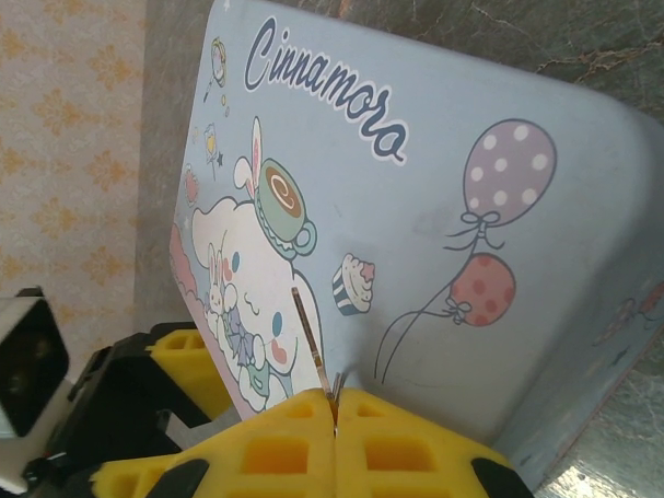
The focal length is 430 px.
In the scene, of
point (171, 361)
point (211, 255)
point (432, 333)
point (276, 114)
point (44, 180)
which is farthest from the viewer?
point (44, 180)

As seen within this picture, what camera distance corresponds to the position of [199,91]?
17.7 centimetres

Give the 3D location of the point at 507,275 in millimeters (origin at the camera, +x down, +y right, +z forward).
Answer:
(4, 30, 72)

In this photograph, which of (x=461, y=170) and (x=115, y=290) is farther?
(x=115, y=290)

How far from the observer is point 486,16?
0.155m

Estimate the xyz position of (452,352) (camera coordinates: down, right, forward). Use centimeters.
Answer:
(2.0, 2.3, 8.0)

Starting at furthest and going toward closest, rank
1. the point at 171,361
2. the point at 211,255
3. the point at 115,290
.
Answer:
the point at 115,290 → the point at 171,361 → the point at 211,255

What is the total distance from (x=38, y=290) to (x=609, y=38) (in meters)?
0.227

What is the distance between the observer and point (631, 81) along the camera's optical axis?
11.8 centimetres

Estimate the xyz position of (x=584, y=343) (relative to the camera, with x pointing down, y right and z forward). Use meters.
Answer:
(0.017, 0.045, 0.076)

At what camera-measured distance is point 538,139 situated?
68 mm

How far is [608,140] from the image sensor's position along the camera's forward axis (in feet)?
0.199

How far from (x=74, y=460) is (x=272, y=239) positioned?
0.135m

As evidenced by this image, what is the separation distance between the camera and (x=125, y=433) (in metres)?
0.206

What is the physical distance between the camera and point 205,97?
0.563 feet

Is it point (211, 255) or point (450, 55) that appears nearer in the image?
point (450, 55)

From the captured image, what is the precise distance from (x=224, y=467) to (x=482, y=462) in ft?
0.125

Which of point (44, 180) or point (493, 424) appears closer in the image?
point (493, 424)

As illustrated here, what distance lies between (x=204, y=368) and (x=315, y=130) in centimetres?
15.5

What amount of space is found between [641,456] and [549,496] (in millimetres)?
34

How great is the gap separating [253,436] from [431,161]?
0.059 m

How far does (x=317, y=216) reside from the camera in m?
0.111

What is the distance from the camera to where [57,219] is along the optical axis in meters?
0.596
